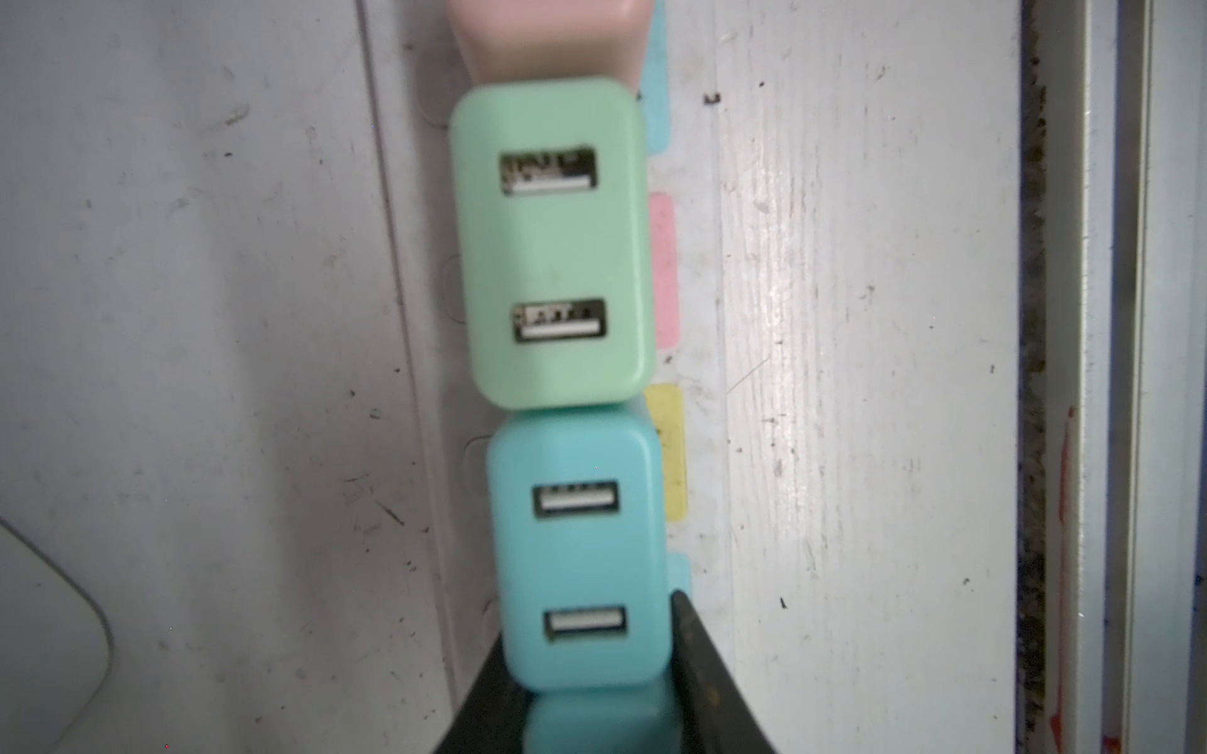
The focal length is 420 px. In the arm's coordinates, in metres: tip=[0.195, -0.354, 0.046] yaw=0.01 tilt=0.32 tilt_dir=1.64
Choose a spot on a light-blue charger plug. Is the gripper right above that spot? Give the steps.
Light-blue charger plug: at (601, 727)
Going straight down, the gripper lands at: (597, 612)
Gap right in the image ~ 0.001 m
Gap up in the image ~ 0.002 m
Image right, in the arm's axes = (cos(yaw), sin(yaw)) = (cos(0.01), sin(0.01)) = (1.000, 0.010)
Image up, in the arm's axes = (-sin(yaw), cos(yaw)) = (-0.010, 1.000)
Move = gap right * image right + gap up * image up = 0.001 * (1.000, 0.010) + 0.002 * (-0.010, 1.000) = (0.001, 0.002) m
Goal = tip + move = (0.195, -0.354) + (0.001, 0.002) = (0.196, -0.352) m
Distance to move = sqrt(0.001**2 + 0.002**2) = 0.002 m
Lined up (within 0.02 m)? 0.002 < 0.02, so yes
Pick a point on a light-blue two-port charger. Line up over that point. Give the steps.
Light-blue two-port charger: at (579, 555)
Going straight down, the gripper lands at: (597, 612)
Gap right in the image ~ -0.003 m
Gap up in the image ~ 0.029 m
Image right, in the arm's axes = (cos(yaw), sin(yaw)) = (cos(0.01), sin(0.01)) = (1.000, 0.010)
Image up, in the arm's axes = (-sin(yaw), cos(yaw)) = (-0.010, 1.000)
Move = gap right * image right + gap up * image up = -0.003 * (1.000, 0.010) + 0.029 * (-0.010, 1.000) = (-0.003, 0.029) m
Goal = tip + move = (0.195, -0.354) + (-0.003, 0.029) = (0.192, -0.325) m
Distance to move = sqrt((-0.003)**2 + 0.029**2) = 0.029 m
Already lined up (within 0.02 m)? 0.029 >= 0.02, so no
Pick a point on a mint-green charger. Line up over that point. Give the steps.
Mint-green charger: at (552, 240)
Going straight down, the gripper lands at: (597, 612)
Gap right in the image ~ -0.005 m
Gap up in the image ~ 0.071 m
Image right, in the arm's axes = (cos(yaw), sin(yaw)) = (cos(0.01), sin(0.01)) = (1.000, 0.010)
Image up, in the arm's axes = (-sin(yaw), cos(yaw)) = (-0.010, 1.000)
Move = gap right * image right + gap up * image up = -0.005 * (1.000, 0.010) + 0.071 * (-0.010, 1.000) = (-0.006, 0.071) m
Goal = tip + move = (0.195, -0.354) + (-0.006, 0.071) = (0.189, -0.283) m
Distance to move = sqrt((-0.006)**2 + 0.071**2) = 0.071 m
Already lined up (within 0.02 m)? 0.071 >= 0.02, so no
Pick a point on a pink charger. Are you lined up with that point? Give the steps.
Pink charger: at (549, 32)
Going straight down, the gripper lands at: (597, 612)
Gap right in the image ~ -0.005 m
Gap up in the image ~ 0.094 m
Image right, in the arm's axes = (cos(yaw), sin(yaw)) = (cos(0.01), sin(0.01)) = (1.000, 0.010)
Image up, in the arm's axes = (-sin(yaw), cos(yaw)) = (-0.010, 1.000)
Move = gap right * image right + gap up * image up = -0.005 * (1.000, 0.010) + 0.094 * (-0.010, 1.000) = (-0.006, 0.094) m
Goal = tip + move = (0.195, -0.354) + (-0.006, 0.094) = (0.189, -0.260) m
Distance to move = sqrt((-0.006)**2 + 0.094**2) = 0.094 m
Lined up (within 0.02 m)? 0.094 >= 0.02, so no
